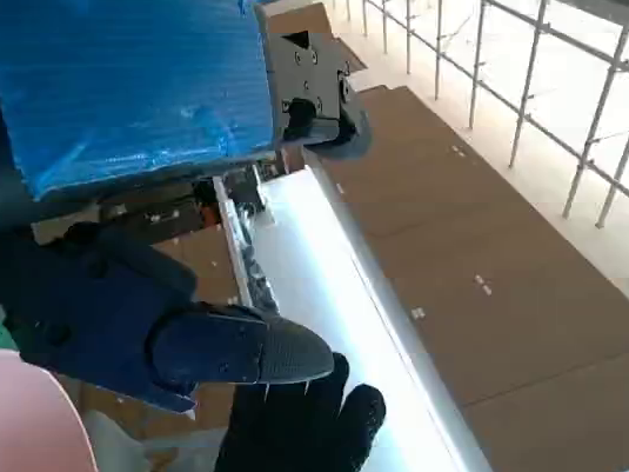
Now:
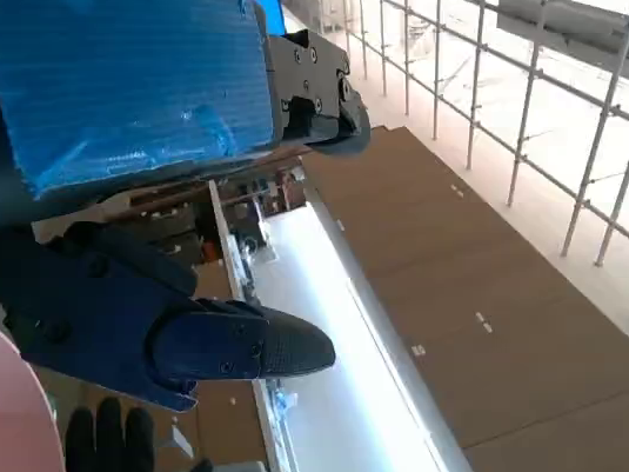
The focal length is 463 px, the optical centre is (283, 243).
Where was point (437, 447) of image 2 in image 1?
[436, 408]
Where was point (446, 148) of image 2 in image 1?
[447, 108]
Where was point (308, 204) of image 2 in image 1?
[307, 167]
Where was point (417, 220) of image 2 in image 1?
[418, 183]
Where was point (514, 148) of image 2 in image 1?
[517, 107]
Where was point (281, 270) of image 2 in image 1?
[280, 234]
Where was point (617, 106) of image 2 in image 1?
[626, 61]
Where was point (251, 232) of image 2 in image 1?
[249, 196]
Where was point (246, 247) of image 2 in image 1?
[244, 212]
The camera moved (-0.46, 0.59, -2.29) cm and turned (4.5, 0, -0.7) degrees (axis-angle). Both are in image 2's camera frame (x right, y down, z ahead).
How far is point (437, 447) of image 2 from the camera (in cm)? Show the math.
Same point in image 1: (436, 408)
Lens distortion: small
Without the rotation = (436, 408) rotated by (-4.5, 0, 0.7) degrees = (439, 452)
Disparity in y = 452 - 447 = 5 px, too small to triangulate
Depth by eye ≈ 195.5 cm
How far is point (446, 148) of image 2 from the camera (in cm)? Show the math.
Same point in image 1: (447, 108)
Lens distortion: small
Without the rotation = (447, 108) rotated by (-4.5, 0, 0.7) degrees = (445, 149)
Disparity in x = 445 - 446 = -1 px, too small to triangulate
Depth by eye ≈ 390.0 cm
